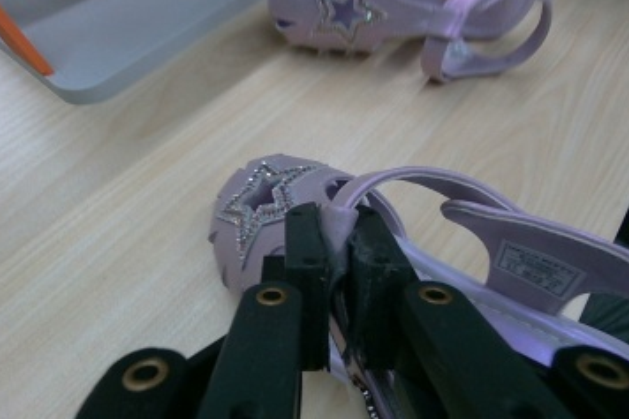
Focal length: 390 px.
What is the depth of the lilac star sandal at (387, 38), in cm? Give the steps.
Real span ≈ 16.0 cm
Edge pixels: (287, 38), (545, 38)
Span in the image = 545 - 287 = 258 px
Depth = focal length × real span / span in the image = 390 × 16.0 / 258 = 24.2 cm
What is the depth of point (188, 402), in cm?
5.8
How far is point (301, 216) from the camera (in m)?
0.110
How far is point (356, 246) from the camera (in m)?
0.088
